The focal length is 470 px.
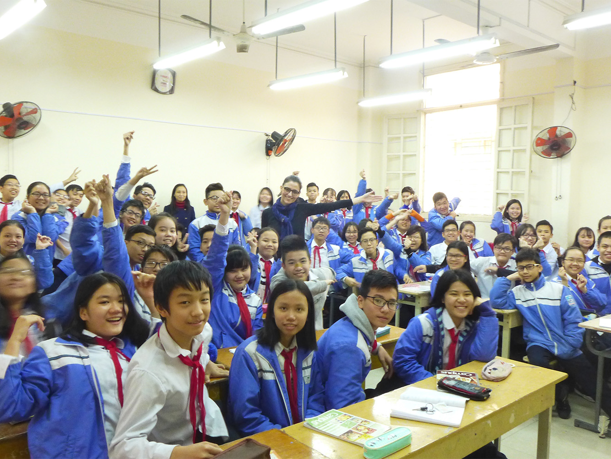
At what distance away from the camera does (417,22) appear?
6936 mm

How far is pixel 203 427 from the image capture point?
61.2 inches

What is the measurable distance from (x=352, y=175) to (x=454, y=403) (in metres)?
7.80

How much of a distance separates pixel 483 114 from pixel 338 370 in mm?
7229

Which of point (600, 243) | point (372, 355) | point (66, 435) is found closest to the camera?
point (66, 435)

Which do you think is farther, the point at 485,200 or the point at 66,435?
the point at 485,200

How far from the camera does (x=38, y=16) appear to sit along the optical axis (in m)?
5.59

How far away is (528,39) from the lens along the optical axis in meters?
6.08

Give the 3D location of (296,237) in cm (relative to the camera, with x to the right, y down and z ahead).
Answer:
(-5, 5, 297)

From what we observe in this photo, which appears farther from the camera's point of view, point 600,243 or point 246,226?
point 246,226

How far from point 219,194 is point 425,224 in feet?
9.48

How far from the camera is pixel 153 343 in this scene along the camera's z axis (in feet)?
4.93

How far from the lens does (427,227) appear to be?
6358mm

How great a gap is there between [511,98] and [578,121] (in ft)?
3.60

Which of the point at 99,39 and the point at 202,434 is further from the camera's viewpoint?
the point at 99,39

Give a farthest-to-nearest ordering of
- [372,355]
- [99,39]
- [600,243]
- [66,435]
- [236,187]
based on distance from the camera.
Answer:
1. [236,187]
2. [99,39]
3. [600,243]
4. [372,355]
5. [66,435]

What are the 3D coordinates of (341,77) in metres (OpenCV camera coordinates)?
(0.46, -1.93, 5.96)

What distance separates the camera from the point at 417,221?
7305mm

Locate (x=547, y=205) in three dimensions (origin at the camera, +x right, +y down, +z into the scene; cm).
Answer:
(372, -36, 716)

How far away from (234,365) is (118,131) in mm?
5310

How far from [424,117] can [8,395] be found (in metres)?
8.46

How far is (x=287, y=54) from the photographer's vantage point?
26.7 feet

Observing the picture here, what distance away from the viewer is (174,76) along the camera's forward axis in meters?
6.75
